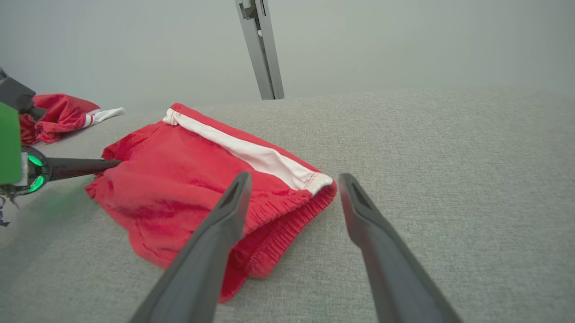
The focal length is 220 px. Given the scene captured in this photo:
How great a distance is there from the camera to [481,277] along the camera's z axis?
5.41 inches

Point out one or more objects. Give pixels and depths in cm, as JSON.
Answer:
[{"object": "grey upright post", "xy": [263, 49], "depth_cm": 64.1}, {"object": "shorts", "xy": [188, 179], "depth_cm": 23.1}]

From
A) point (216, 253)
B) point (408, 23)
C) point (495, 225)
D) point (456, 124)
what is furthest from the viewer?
point (408, 23)

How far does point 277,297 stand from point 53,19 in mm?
1012

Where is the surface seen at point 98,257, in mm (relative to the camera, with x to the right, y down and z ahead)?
(-174, 89, 198)

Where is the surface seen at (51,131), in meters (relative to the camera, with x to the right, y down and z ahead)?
(-0.455, -0.058, 0.408)

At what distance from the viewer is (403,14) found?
1.722ft

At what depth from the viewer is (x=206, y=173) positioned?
0.756 feet

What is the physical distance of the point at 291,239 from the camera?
16.7 centimetres

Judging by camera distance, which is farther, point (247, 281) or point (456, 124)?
point (456, 124)

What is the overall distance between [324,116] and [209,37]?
50.1 cm

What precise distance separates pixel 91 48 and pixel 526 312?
3.459 feet

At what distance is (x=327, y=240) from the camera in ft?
0.568

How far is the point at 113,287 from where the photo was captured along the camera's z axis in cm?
17.5

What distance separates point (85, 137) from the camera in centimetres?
41.5

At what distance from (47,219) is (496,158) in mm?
494

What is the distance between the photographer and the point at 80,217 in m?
0.240

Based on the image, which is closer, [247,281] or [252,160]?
[247,281]
